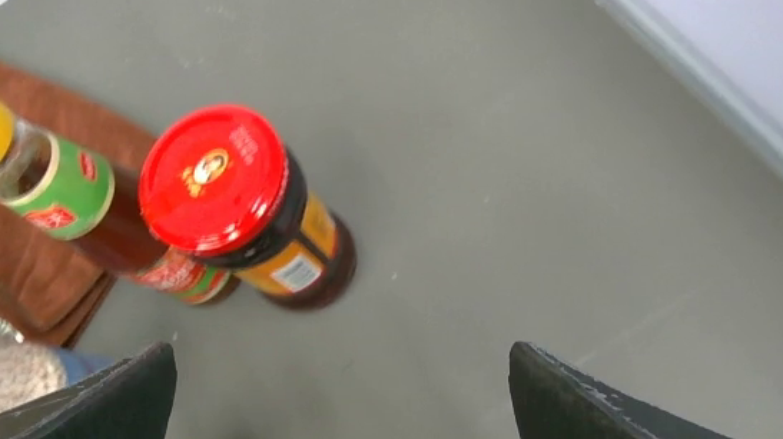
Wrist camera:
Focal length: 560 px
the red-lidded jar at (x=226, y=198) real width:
6 cm.
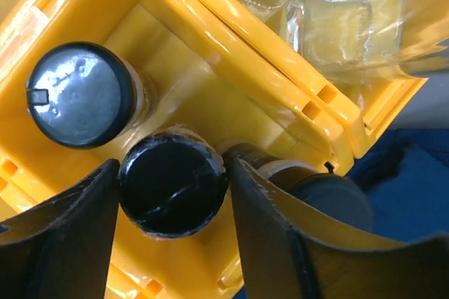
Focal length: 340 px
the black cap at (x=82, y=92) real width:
4 cm.
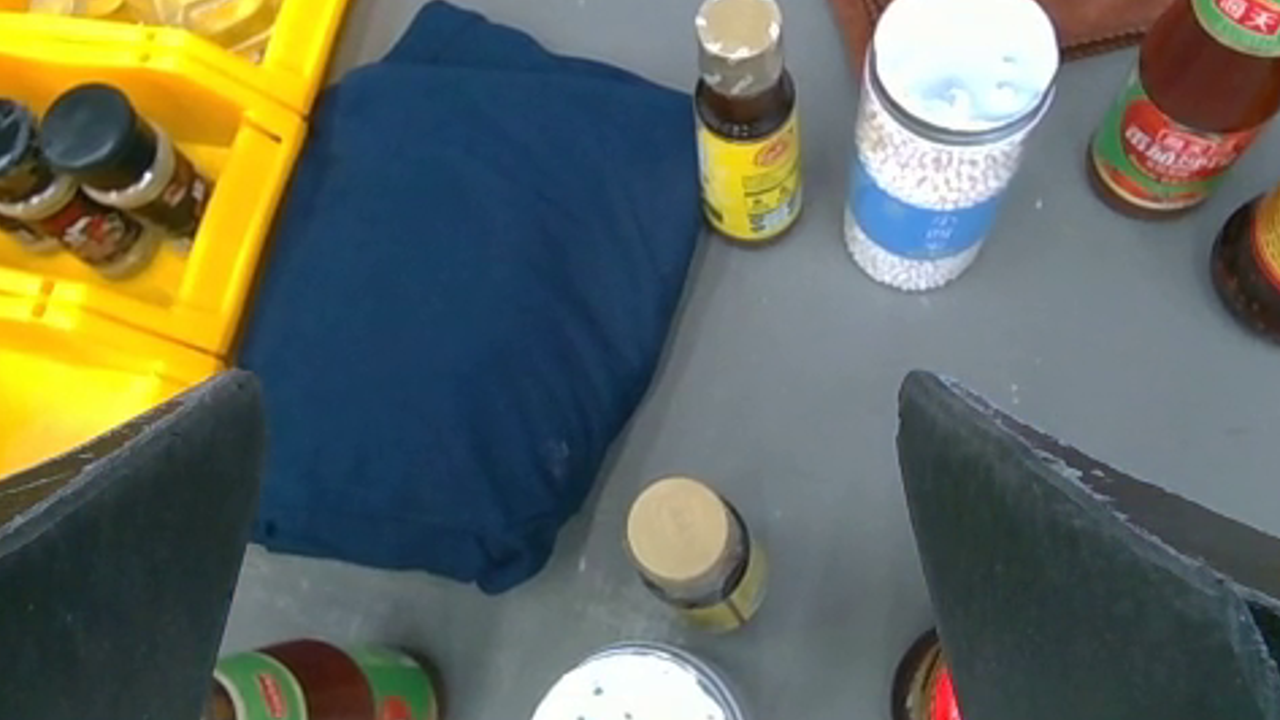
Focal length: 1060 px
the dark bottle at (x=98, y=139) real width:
4 cm.
